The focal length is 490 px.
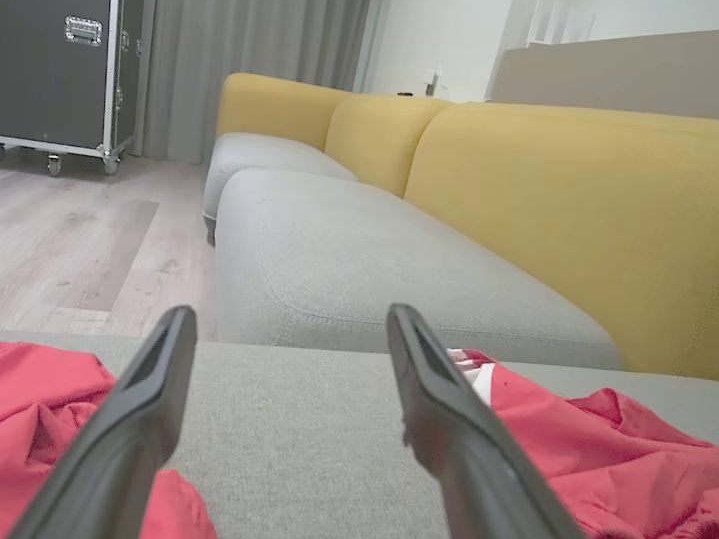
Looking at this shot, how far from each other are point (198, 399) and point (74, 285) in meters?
1.107

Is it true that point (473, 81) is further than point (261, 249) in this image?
Yes

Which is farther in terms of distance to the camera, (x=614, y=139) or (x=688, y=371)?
(x=614, y=139)

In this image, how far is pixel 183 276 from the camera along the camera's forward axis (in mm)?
1424

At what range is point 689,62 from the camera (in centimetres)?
117.4

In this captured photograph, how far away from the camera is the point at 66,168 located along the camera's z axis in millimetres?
2405

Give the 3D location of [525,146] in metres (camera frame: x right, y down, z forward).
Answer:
(0.366, -0.275, 1.161)

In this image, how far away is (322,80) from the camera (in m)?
3.433

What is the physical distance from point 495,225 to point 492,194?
85mm

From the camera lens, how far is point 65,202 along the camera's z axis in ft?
6.052

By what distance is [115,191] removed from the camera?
85.11 inches

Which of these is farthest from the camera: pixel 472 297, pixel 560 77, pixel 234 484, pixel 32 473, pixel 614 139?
pixel 560 77

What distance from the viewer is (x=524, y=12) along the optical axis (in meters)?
1.832

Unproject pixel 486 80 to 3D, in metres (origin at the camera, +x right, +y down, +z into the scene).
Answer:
(0.461, -0.697, 1.898)

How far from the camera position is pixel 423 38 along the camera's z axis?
2484mm

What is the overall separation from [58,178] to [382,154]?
1552mm

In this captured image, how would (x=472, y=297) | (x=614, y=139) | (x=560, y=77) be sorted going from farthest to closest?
(x=560, y=77)
(x=614, y=139)
(x=472, y=297)

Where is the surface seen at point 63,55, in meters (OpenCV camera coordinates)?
(-1.321, -0.969, 2.034)

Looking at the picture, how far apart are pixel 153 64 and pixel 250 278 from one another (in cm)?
296.2

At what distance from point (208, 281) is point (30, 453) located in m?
1.311

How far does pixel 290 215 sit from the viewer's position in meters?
0.962

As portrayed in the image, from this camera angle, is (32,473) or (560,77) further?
(560,77)

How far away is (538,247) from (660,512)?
0.829 metres
